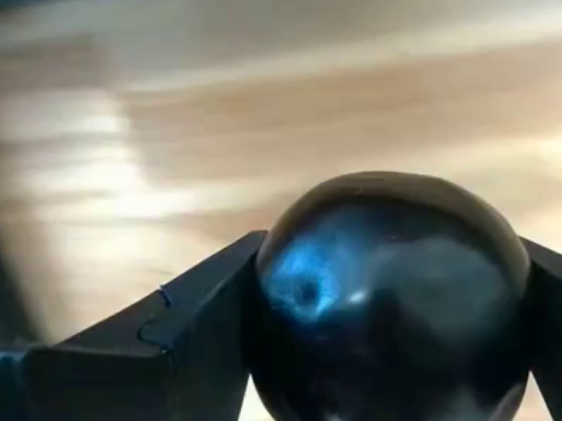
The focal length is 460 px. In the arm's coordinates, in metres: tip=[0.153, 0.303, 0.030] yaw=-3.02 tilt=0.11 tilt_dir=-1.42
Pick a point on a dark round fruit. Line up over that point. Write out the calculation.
Dark round fruit: pixel (388, 340)
Going straight down, the gripper lands at: (385, 252)
Offset right in the picture ≈ -0.002 m
Offset up in the picture ≈ 0.001 m
Picture right, in the arm's axes = (cos(yaw), sin(yaw)) = (cos(-3.02), sin(-3.02)) = (-0.993, -0.121)
Picture up, in the arm's axes = (-sin(yaw), cos(yaw)) = (0.121, -0.993)
Move = offset right · picture right + offset up · picture up = -0.002 · (-0.993, -0.121) + 0.001 · (0.121, -0.993) = (0.002, -0.001) m
Goal = tip + move = (0.153, 0.303) + (0.002, -0.001) = (0.155, 0.302) m
Length of the move = √(0.002² + (-0.001)²) = 0.002 m
Lined up before the move (within 0.02 m)? 0.002 < 0.02, so yes
